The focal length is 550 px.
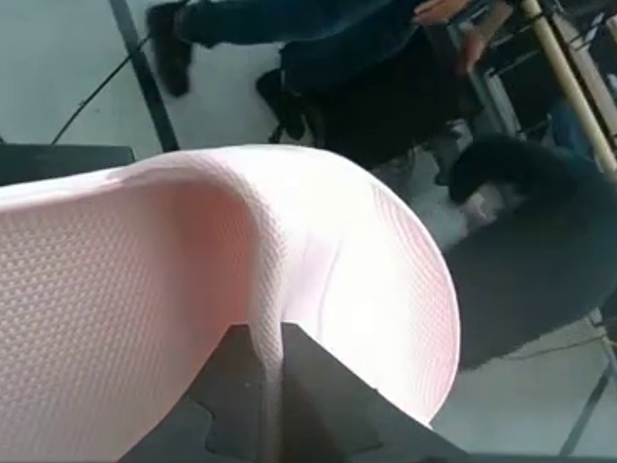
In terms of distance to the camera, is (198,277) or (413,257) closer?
(198,277)

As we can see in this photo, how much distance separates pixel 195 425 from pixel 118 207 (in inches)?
2.09

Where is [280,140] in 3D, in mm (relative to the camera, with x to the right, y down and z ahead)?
(-103, -312, 1883)

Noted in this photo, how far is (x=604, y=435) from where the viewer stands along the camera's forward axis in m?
3.47

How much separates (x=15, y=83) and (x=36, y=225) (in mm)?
1282

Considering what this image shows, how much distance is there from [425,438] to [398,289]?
3.43 inches

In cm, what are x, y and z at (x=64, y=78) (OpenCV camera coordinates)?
(-60.3, -38.2, 126.8)

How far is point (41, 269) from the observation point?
97mm

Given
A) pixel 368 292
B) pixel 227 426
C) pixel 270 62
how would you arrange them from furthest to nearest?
pixel 270 62
pixel 368 292
pixel 227 426

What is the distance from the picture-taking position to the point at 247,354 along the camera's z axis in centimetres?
8.8

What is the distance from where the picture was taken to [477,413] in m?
2.40

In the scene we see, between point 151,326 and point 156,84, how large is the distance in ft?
4.95

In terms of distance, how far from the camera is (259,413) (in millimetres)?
69

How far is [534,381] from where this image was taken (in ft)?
9.61

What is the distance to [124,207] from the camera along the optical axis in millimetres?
102

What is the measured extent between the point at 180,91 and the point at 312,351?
1.59 metres

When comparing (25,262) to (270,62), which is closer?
(25,262)

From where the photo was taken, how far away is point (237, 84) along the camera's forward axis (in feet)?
5.84

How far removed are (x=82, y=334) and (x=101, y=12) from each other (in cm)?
154.2

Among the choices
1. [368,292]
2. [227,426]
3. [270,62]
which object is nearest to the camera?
[227,426]

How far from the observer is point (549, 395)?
9.914ft

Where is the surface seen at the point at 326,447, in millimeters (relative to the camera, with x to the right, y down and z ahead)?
(2, 26, 66)

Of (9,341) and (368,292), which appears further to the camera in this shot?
(368,292)
